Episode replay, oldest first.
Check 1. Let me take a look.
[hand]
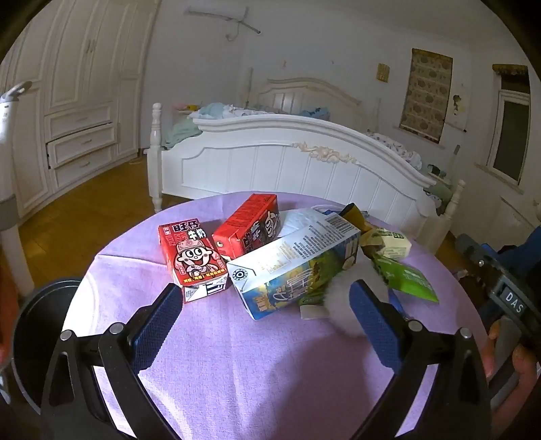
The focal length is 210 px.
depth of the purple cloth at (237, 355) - 148mm
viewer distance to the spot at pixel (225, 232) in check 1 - 194mm
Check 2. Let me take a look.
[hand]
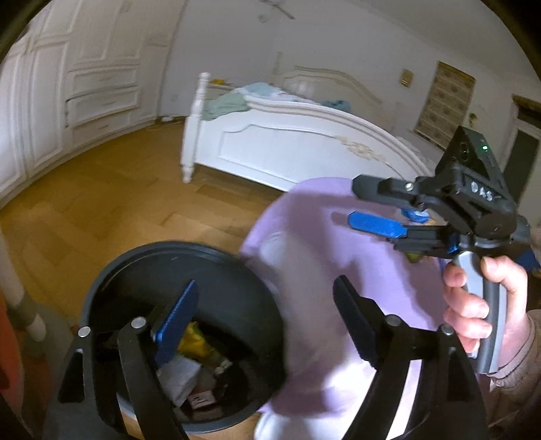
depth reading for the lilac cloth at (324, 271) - 205mm
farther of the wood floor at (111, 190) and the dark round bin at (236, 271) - the wood floor
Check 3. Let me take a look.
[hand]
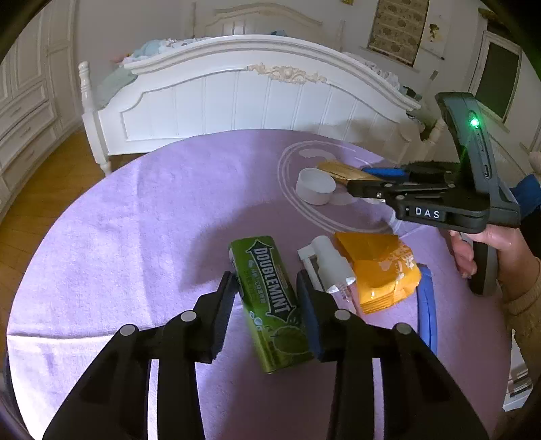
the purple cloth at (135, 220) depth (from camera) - 136mm
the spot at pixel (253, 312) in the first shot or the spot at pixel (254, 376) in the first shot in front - the spot at pixel (254, 376) in the first shot
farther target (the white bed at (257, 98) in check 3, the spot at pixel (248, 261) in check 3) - the white bed at (257, 98) in check 3
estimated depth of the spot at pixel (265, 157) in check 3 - 209mm
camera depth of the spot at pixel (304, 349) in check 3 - 91mm
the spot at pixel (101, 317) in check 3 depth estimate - 90mm
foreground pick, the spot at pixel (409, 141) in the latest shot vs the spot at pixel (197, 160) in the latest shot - the spot at pixel (197, 160) in the latest shot
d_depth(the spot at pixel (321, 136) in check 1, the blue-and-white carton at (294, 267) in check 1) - 735mm
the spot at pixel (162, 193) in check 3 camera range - 156mm
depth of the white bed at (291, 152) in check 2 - 1075mm
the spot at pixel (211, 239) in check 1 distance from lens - 256mm
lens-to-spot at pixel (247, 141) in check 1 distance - 961mm
